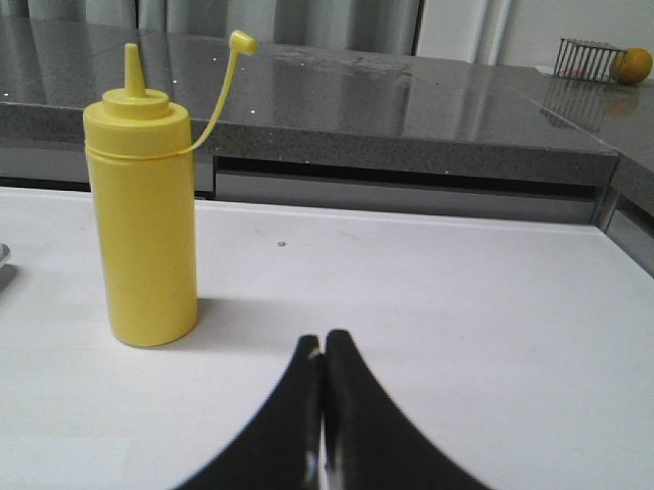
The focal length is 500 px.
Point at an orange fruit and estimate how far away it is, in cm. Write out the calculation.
Pixel: (632, 66)
Opposite edges: (632, 48), (632, 84)
Size in the image = 84 − 48 = 36 px
Real size ≈ 6.8 cm
Distance = focal length × real size ÷ size in the image = 500 × 6.8 ÷ 36 = 94.4 cm
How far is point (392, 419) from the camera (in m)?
0.08
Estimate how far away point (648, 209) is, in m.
0.53
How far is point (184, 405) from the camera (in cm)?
32.0
